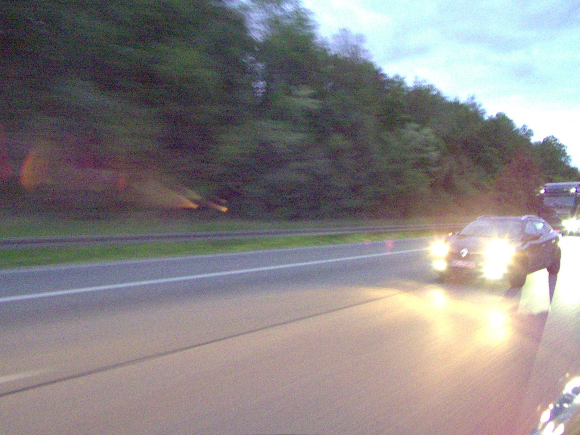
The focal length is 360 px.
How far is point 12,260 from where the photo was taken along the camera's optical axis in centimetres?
987

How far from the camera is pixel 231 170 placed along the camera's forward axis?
25450 mm

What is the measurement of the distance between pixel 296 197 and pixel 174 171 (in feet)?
30.0

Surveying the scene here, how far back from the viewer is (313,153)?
29.5m

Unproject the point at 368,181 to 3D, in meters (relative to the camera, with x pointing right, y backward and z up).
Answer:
(8.98, -41.44, 4.05)

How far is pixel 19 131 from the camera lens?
22261 millimetres

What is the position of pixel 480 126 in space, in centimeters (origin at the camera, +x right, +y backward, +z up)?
(3597, -6844, 1659)

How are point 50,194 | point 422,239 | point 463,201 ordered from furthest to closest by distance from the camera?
1. point 463,201
2. point 422,239
3. point 50,194

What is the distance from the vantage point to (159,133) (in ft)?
85.8

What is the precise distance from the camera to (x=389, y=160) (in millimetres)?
38924

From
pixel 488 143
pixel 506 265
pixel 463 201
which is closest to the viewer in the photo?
pixel 506 265

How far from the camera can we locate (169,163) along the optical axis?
25.5m

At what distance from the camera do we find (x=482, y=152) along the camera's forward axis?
70.7 meters

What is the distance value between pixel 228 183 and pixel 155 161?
15.6ft

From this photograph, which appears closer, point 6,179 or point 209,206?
point 6,179

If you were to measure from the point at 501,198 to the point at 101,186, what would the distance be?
66.1m

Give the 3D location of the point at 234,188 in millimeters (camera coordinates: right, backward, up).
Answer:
(-4168, -26987, 2111)

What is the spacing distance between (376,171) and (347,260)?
83.3 feet

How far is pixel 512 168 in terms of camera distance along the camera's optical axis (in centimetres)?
7317

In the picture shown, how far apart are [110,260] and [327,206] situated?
19.8 m

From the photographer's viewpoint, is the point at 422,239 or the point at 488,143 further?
the point at 488,143

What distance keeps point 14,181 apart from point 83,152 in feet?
11.9

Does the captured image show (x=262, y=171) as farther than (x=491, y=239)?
Yes
